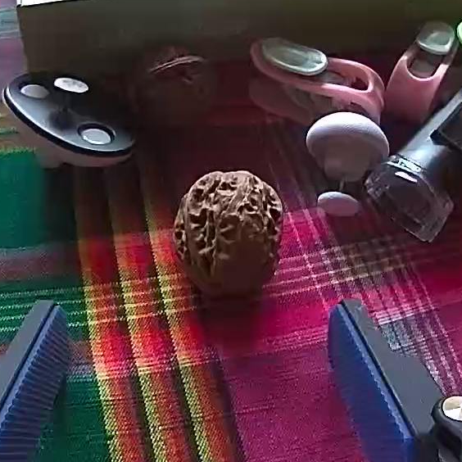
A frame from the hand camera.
Operator: Turn the image upside down: which of the black disc gadget or the brown walnut would now appear higher?
Robot: the brown walnut
Operator: To help someone find the brown walnut, should I tell them to look right of the black disc gadget in the image?
Robot: yes
Operator: If the image were flipped left-to-right, on which side of the brown walnut would the black disc gadget be, right or left?
Robot: right
